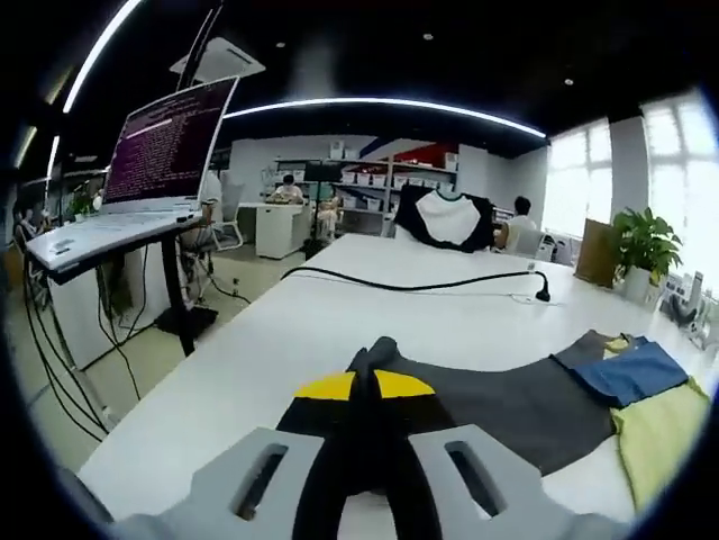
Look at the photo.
Tell me if the spot at (216,116) is farther away than the spot at (266,270). Return a boolean. -> False
Tell me if the spot at (278,95) is farther away than the spot at (449,345). Return a boolean. -> True
Tell me if the spot at (319,335) is farther away than the spot at (372,294). Return a boolean. -> False
how far away is the spot at (521,233) from the camera in this shot
Report lengths in inches. Reply in plain English. -> In camera coordinates, the spot at (521,233) has a depth of 88.3 inches.
Distance between the spot at (372,294) and the spot at (216,116) please
Report lengths in inches. Reply in plain English. -> A string stretched from the spot at (372,294) to the spot at (216,116) would measure 15.5 inches.
